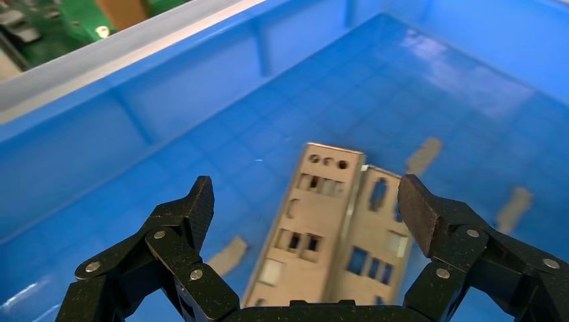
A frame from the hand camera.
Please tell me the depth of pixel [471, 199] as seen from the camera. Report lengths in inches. About 9.1 in.
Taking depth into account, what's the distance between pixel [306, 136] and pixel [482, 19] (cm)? About 21.3 cm.
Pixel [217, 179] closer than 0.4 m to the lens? Yes.
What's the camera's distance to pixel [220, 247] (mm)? About 217 mm.
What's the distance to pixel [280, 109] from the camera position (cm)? About 28.8 cm.
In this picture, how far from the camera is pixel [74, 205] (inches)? About 9.3 in.
